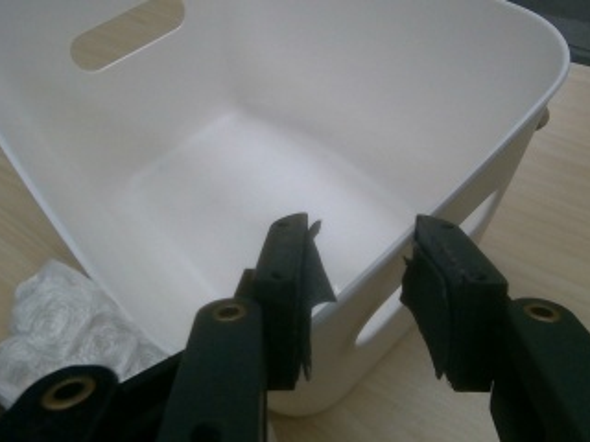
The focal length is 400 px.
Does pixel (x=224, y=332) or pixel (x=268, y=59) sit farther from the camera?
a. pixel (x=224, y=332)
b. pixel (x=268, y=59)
b
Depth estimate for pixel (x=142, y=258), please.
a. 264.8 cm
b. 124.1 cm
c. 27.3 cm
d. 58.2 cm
c
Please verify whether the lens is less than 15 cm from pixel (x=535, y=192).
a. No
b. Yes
a
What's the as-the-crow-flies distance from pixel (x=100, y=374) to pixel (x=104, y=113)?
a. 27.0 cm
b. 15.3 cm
a
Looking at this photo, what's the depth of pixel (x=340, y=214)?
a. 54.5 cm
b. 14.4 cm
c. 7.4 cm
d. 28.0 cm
d
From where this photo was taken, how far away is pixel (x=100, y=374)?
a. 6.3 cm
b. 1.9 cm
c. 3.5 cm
a
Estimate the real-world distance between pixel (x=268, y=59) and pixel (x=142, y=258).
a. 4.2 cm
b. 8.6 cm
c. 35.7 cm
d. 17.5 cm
d
